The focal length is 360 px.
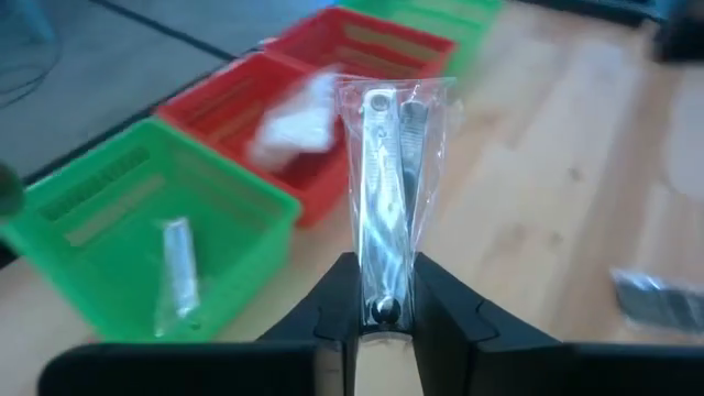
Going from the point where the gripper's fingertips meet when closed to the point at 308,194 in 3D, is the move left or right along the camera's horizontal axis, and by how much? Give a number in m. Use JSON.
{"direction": "left", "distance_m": 0.038}

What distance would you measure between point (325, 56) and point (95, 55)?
240.0 centimetres

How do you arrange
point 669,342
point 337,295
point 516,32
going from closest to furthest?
1. point 337,295
2. point 669,342
3. point 516,32

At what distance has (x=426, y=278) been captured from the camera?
0.280 ft

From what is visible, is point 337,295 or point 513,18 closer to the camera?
point 337,295

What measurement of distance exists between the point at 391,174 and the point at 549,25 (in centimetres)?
49.0

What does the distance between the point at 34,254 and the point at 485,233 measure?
27.6 centimetres

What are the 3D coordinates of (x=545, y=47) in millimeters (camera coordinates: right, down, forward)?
(231, -186, 428)

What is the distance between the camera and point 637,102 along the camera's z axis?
0.36 metres

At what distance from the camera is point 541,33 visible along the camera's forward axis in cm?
45.0

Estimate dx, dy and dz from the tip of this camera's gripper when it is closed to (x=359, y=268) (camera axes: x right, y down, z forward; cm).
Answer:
(-0.9, -0.2, -1.8)

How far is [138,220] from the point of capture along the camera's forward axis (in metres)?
0.27

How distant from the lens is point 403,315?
87 mm

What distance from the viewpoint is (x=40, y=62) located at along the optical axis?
2.07 meters

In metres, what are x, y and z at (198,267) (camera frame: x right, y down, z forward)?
(-0.106, 0.045, 0.242)

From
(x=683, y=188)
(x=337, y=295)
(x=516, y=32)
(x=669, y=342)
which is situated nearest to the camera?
(x=337, y=295)

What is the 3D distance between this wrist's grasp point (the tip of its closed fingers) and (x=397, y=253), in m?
0.02

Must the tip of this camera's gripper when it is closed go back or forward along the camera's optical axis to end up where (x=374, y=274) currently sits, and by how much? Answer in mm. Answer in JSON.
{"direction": "back", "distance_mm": 20}

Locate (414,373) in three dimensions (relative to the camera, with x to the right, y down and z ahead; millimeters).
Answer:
(34, 97, 201)

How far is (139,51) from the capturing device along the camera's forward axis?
7.020 feet

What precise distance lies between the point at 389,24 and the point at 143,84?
200.6cm

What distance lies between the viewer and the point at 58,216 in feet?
0.76

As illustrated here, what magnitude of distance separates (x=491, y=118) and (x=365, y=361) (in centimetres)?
25.5

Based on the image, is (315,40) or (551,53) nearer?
(315,40)

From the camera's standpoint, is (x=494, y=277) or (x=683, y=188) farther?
(x=683, y=188)

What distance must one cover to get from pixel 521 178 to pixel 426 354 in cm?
25.0

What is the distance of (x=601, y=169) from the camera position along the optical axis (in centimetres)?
29.7
